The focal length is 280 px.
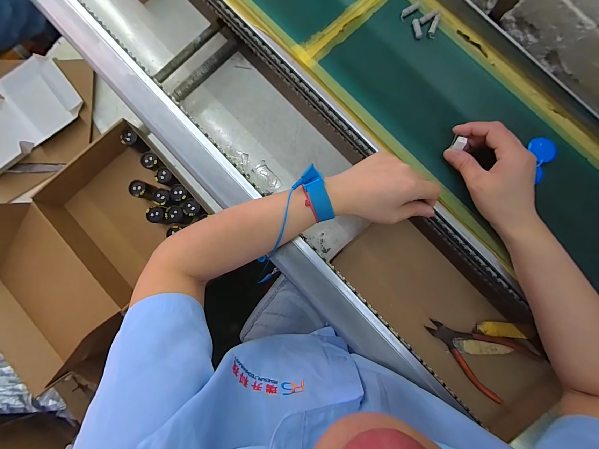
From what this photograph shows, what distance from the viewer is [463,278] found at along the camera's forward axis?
43.8 cm

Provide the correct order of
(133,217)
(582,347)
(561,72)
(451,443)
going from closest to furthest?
(451,443) < (582,347) < (561,72) < (133,217)

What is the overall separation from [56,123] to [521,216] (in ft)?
2.791

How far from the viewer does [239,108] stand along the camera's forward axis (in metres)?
0.487

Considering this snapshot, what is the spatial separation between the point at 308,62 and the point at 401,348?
379mm

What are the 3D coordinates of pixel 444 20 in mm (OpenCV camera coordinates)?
(191, -269, 364)

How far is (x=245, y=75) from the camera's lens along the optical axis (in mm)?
492

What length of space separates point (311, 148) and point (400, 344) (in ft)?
1.052

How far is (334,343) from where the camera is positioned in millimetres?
363

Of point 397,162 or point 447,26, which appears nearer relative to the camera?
point 397,162

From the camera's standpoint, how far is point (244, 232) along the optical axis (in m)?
0.299

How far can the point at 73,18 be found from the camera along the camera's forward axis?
381 mm

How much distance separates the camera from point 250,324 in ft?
1.695

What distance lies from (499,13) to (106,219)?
83.0 centimetres

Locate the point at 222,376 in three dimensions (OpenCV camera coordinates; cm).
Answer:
(-6.5, 12.8, 23.3)

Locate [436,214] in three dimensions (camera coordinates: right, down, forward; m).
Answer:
(0.175, -0.013, 0.352)

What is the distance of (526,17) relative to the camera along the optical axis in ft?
1.349

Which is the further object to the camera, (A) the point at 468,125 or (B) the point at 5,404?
(B) the point at 5,404

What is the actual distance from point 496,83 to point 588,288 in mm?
264

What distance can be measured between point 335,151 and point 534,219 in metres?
0.283

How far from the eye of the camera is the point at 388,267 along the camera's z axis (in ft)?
1.474

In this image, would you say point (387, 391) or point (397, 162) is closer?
point (387, 391)

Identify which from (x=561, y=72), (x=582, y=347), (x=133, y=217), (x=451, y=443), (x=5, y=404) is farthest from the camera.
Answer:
(x=5, y=404)
